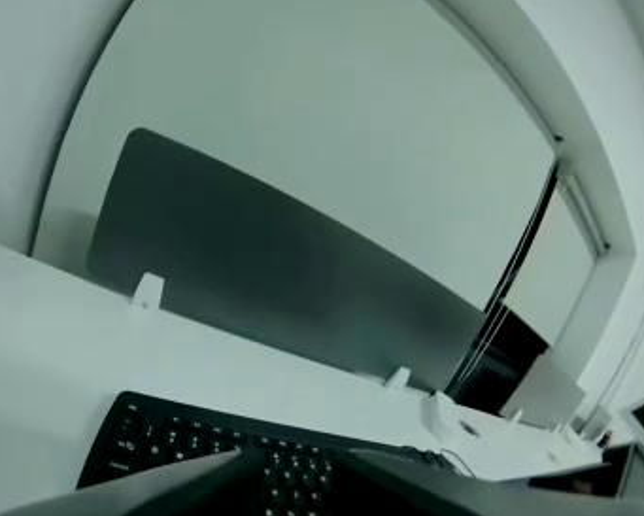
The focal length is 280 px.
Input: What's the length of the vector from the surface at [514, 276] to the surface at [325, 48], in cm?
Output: around 102 centimetres
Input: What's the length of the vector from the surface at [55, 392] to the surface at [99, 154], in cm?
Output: around 50 centimetres
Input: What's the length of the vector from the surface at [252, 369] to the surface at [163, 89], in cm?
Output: around 57 centimetres
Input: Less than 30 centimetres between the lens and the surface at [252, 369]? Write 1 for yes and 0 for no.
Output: 0
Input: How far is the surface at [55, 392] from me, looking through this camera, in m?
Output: around 0.18 metres
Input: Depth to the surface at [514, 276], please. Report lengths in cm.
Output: around 104 centimetres
